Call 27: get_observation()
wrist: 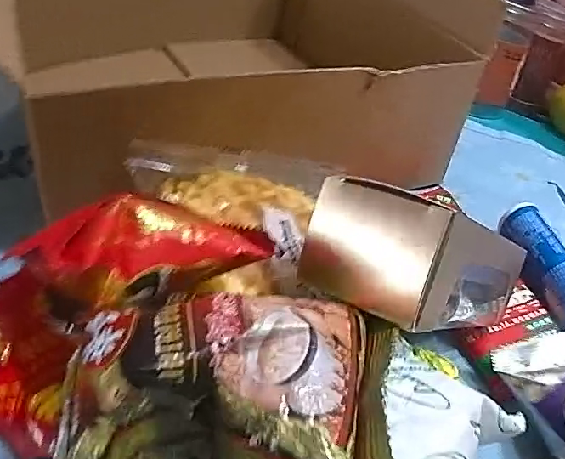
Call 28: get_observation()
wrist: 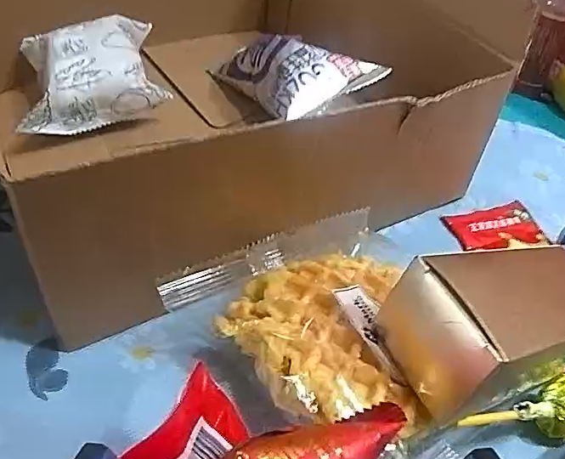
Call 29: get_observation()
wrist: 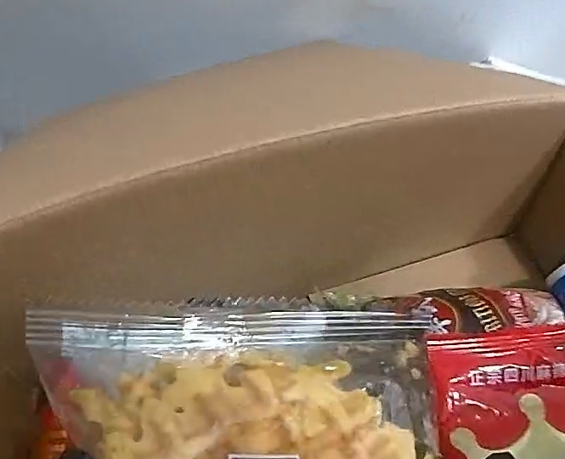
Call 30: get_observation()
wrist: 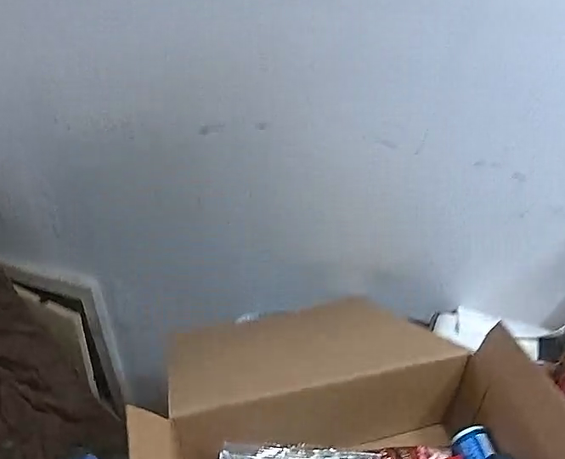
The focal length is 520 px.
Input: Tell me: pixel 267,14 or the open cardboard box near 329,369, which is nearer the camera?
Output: the open cardboard box near 329,369
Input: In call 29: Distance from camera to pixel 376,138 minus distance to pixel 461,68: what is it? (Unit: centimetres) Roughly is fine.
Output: approx. -6 cm
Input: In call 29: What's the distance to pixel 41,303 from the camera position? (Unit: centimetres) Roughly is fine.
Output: approx. 14 cm
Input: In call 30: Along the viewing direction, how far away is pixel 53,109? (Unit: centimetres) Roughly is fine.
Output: approx. 68 cm
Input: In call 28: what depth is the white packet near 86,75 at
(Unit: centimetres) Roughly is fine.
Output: approx. 26 cm
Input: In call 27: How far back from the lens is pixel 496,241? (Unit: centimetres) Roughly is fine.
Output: approx. 16 cm
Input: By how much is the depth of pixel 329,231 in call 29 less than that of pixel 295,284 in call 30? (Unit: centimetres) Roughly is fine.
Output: 46 cm
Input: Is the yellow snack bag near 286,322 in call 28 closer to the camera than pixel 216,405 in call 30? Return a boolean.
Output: true
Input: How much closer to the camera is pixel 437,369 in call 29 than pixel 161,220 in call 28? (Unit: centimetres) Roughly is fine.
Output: 3 cm
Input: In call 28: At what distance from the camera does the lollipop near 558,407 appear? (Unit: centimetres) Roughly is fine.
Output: approx. 17 cm
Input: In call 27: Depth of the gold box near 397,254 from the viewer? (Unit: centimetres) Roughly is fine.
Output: approx. 14 cm
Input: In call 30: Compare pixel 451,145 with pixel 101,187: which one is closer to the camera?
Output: pixel 451,145
